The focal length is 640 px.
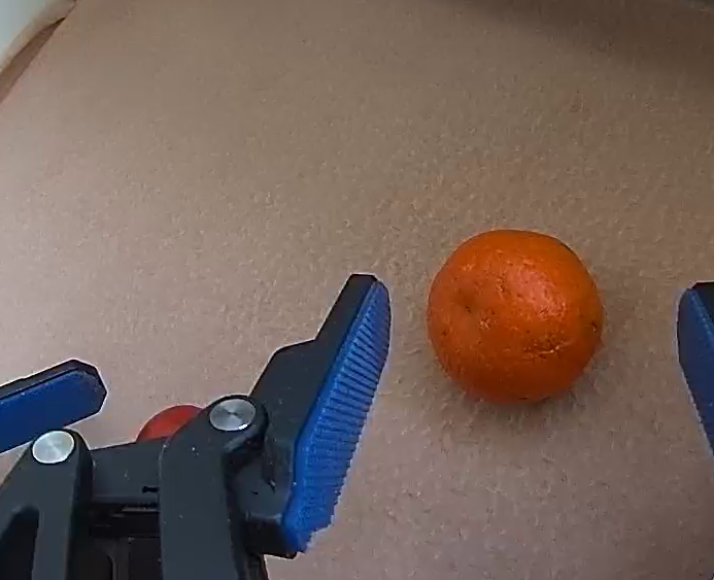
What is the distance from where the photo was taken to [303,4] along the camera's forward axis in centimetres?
23.9

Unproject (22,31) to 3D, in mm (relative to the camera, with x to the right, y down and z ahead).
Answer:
(-208, -132, 318)

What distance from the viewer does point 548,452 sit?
14.4cm

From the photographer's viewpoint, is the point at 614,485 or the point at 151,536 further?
the point at 614,485

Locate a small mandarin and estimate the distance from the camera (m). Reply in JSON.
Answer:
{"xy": [516, 313], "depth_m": 0.128}

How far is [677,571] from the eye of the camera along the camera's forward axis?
12.1 centimetres

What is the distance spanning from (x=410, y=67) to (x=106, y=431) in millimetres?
161

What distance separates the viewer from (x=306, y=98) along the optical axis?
0.217 metres

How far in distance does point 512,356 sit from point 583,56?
10.3 centimetres

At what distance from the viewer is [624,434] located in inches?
5.40

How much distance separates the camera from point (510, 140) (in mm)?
177

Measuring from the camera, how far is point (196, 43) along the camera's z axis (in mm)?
258

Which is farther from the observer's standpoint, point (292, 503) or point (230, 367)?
point (230, 367)

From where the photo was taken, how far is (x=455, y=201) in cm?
17.8

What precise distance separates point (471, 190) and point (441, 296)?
0.048 meters

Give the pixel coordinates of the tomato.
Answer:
(169, 421)

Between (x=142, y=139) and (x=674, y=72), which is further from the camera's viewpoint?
(x=142, y=139)

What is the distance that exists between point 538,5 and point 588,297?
11.1cm

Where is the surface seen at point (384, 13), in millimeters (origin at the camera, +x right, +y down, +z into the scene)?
(8, -100, 218)
